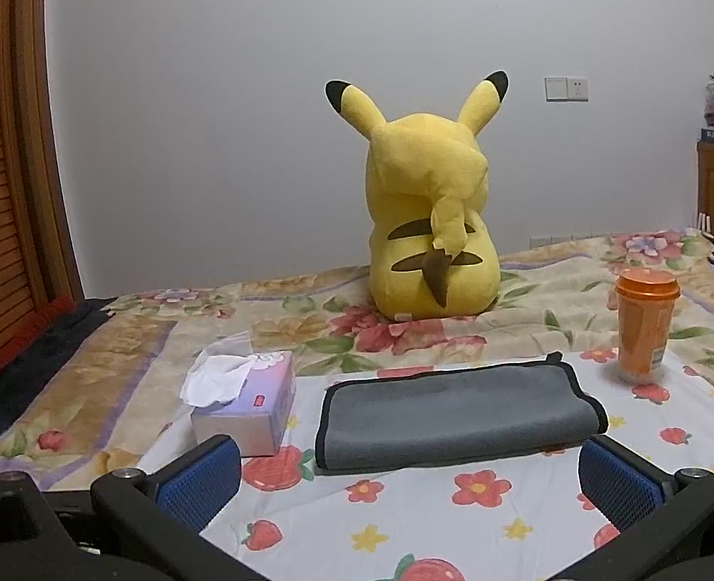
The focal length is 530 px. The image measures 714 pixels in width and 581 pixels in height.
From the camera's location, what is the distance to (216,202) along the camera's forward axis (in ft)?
6.269

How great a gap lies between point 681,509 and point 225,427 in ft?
1.684

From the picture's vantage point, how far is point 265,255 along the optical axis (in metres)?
1.973

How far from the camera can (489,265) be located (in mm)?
920

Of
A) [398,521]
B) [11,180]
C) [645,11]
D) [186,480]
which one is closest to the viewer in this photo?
[186,480]

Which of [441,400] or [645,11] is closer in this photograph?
[441,400]

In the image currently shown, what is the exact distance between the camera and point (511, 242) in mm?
1948

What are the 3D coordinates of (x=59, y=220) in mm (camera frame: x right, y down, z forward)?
(-1182, -285, 1823)

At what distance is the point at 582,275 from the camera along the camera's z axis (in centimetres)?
102.7

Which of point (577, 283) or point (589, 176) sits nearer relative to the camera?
point (577, 283)

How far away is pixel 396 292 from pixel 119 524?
2.727ft

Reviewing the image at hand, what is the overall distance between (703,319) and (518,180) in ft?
3.933

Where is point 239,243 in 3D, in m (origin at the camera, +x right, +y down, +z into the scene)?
(-0.448, -0.178, 1.960)

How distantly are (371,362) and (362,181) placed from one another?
1.205m

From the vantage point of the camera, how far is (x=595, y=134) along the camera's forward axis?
5.906ft

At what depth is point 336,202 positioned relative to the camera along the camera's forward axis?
1.909 metres

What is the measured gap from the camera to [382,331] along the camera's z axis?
2.840ft
